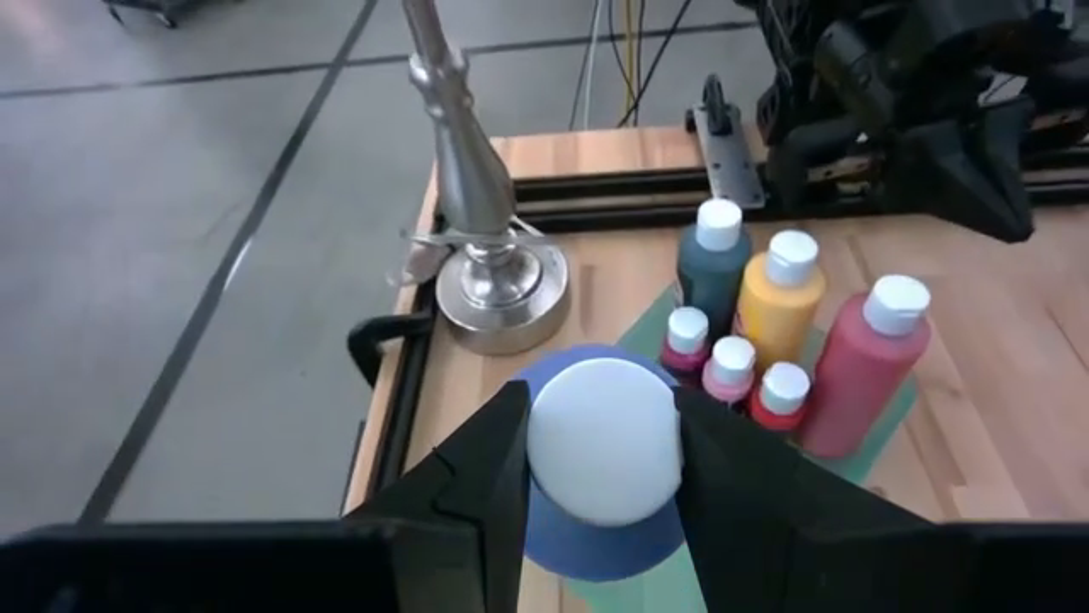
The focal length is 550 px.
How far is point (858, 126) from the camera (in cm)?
32.6
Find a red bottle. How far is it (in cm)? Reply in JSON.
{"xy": [878, 338], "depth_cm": 30.6}
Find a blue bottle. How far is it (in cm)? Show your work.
Position in the image: (717, 244)
Edges: (699, 306), (729, 200)
Apparent size = sqrt((729 - 699)^2 + (306 - 200)^2) = 110 px
Physical size ≈ 7.5 cm
Depth = focal length * physical size / apparent size = 550 * 7.5 / 110 = 37.5 cm
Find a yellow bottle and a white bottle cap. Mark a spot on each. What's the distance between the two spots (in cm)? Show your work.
Yellow bottle: at (785, 278), depth ≈ 33.1 cm
White bottle cap: at (897, 300), depth ≈ 29.3 cm
Difference in the image plane ≈ 4.7 cm
Depth difference = 33.1 - 29.3 = 3.8 cm
Distance = sqrt(difference in the image plane^2 + depth difference^2) = sqrt(4.7^2 + 3.8^2) = 6.0 cm
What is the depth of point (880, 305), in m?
0.30
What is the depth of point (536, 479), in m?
0.09
